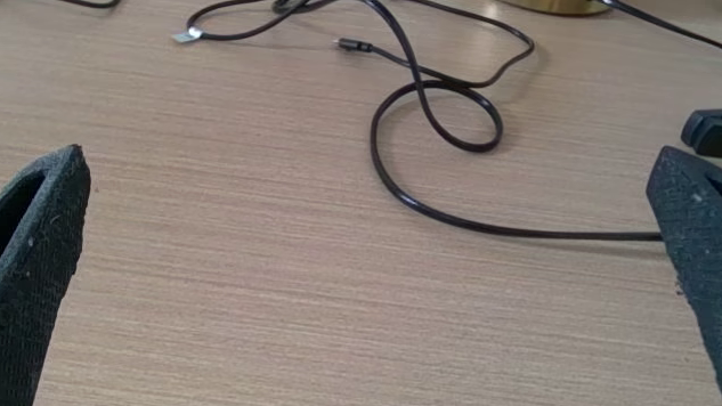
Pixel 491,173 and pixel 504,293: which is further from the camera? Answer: Pixel 491,173.
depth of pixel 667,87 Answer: 19 inches.
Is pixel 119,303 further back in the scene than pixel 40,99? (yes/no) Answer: No.
